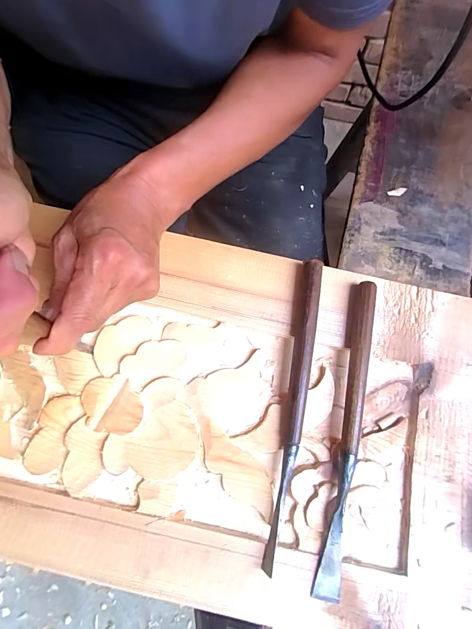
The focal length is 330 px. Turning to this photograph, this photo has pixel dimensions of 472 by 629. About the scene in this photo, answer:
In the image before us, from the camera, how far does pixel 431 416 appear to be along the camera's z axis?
288 millimetres

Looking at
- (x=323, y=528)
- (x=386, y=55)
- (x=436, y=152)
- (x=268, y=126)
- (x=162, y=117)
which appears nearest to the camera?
(x=323, y=528)

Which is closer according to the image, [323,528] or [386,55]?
[323,528]

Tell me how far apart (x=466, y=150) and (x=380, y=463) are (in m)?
0.411

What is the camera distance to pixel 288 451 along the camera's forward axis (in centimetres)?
26.9

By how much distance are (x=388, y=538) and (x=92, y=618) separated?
771 mm

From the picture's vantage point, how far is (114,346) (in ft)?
0.970

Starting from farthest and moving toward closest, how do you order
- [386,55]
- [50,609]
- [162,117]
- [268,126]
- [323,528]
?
[50,609] → [386,55] → [162,117] → [268,126] → [323,528]

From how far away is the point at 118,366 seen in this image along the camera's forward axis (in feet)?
0.961

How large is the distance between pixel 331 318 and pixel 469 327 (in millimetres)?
130

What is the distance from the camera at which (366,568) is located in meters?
0.259

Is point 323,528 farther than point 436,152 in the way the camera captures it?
No

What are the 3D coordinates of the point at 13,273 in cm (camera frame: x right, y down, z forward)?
(-10.0, -1.8, 14.7)

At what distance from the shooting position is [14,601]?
70.6 cm

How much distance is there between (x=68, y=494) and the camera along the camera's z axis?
10.37 inches

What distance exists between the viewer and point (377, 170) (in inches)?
16.19

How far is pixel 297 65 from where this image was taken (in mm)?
291

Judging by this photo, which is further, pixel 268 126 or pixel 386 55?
pixel 386 55

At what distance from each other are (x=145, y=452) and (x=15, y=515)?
0.107 m

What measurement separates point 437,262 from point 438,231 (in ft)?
0.138

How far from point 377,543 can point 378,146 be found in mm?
437

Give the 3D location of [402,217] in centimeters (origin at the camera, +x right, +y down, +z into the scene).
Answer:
(19.8, -11.6, 39.2)

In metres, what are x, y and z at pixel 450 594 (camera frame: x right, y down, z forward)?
(0.166, 0.217, 0.254)
